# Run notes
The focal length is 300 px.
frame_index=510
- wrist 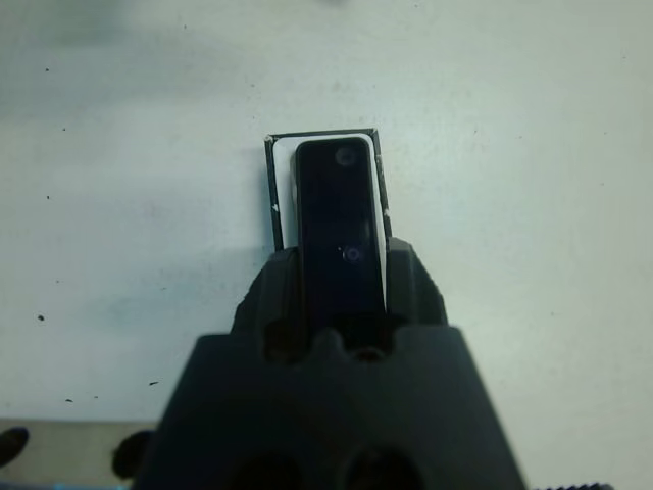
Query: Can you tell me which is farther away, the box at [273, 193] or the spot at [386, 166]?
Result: The spot at [386, 166]
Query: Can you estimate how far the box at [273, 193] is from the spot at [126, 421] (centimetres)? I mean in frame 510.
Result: 12.0cm
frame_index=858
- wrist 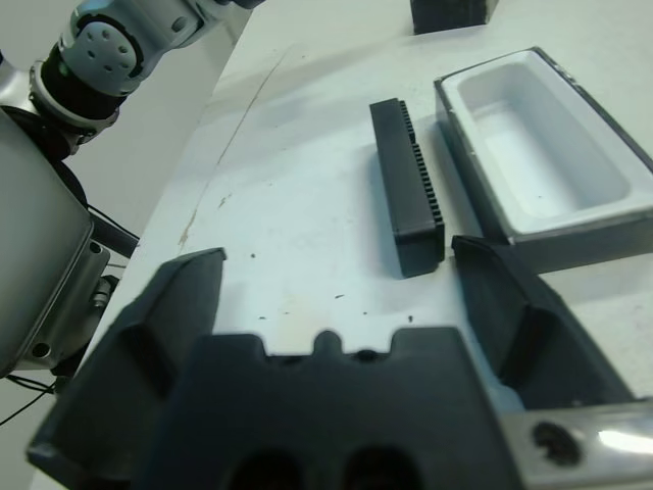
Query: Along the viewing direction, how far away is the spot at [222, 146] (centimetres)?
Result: 24.0cm
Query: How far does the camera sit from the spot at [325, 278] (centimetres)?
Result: 13.6cm
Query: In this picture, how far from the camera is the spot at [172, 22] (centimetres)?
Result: 19.2cm
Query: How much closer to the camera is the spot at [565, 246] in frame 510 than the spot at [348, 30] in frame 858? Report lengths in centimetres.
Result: 11.9cm
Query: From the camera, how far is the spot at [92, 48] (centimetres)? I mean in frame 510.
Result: 14.7cm
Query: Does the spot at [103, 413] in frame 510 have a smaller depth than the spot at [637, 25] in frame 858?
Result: Yes
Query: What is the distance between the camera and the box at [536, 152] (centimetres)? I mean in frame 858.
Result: 12.9cm
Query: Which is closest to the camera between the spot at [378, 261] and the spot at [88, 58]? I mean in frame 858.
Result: The spot at [378, 261]
